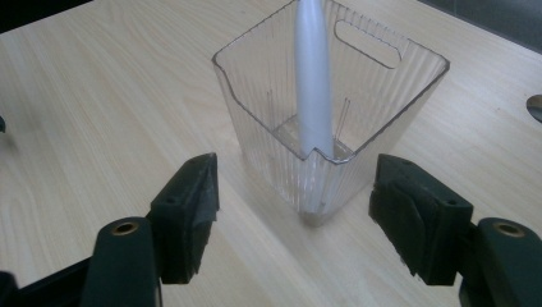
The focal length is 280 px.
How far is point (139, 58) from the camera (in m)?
0.349
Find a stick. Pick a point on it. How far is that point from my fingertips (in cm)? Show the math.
Where the fingertips would meet: pixel (292, 169), depth ≈ 11.2 cm
Stick: pixel (316, 83), depth ≈ 17.8 cm
Ahead = object depth - fingertip depth = 17.8 - 11.2 = 6.6 cm
Right of the fingertips ≈ 2.1 cm
Down from the fingertips ≈ -5.1 cm
Straight-line distance = √(ahead² + right² + down²) = √(6.6² + 2.1² + (-5.1)²) = 8.6 cm
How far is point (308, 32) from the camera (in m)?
0.177
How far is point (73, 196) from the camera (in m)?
0.244
